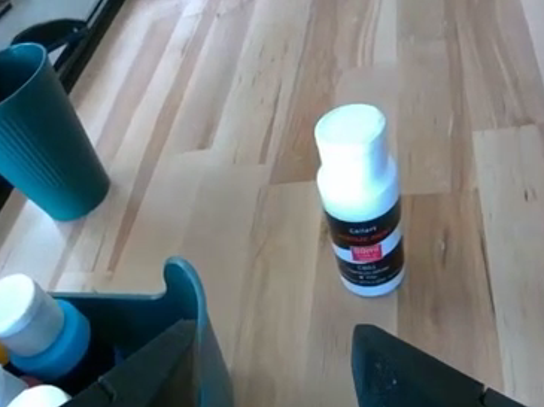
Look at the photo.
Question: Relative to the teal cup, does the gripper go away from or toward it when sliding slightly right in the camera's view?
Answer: away from

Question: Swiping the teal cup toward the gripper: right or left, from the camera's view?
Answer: right

